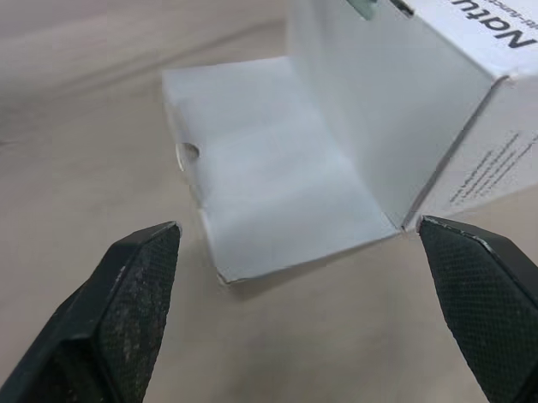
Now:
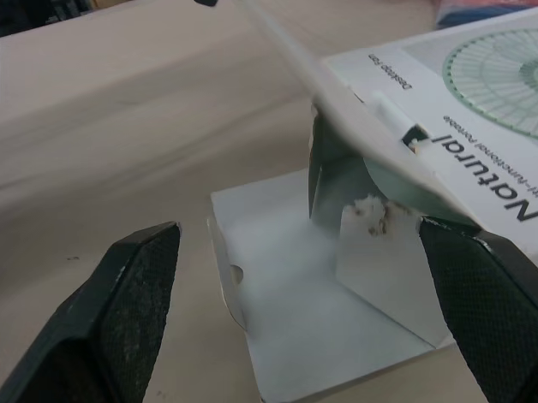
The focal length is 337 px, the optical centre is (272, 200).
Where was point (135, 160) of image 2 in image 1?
[76, 44]
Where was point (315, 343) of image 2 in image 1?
[278, 221]
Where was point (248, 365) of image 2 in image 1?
[204, 242]
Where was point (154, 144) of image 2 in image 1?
[98, 28]
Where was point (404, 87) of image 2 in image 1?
out of view
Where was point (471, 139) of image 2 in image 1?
out of view
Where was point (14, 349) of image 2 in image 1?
out of view
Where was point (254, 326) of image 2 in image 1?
[213, 206]
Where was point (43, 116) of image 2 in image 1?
out of view
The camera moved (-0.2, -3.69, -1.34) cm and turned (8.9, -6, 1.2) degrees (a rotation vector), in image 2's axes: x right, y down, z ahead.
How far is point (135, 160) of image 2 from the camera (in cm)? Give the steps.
Same point in image 1: (76, 44)
Lens distortion: small
Corrected for the turn = (76, 44) rotated by (-8.9, 6, -1.2) degrees = (127, 113)
Parallax in y = 113 − 160 = -47 px
Pixels from centre = 113 − 200 = -87 px
Depth = (focal length × move down − pixels from centre × move ahead) ÷ parallax = (337 × (-3.69) − (-87) × (-1.34)) ÷ (-47) = (-1243.53 − 116.58) ÷ (-47) = -1360.11 ÷ (-47) = 28.9 cm
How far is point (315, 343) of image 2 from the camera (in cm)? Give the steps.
Same point in image 1: (278, 221)
Lens distortion: small
Corrected for the turn = (278, 221) rotated by (-8.9, 6, -1.2) degrees = (315, 274)
Parallax in y = 274 − 343 = -69 px
Pixels from centre = 274 − 200 = 74 px
Depth = (focal length × move down − pixels from centre × move ahead) ÷ parallax = (337 × (-3.69) − 74 × (-1.34)) ÷ (-69) = (-1243.53 − (-99.16)) ÷ (-69) = -1144.37 ÷ (-69) = 16.6 cm
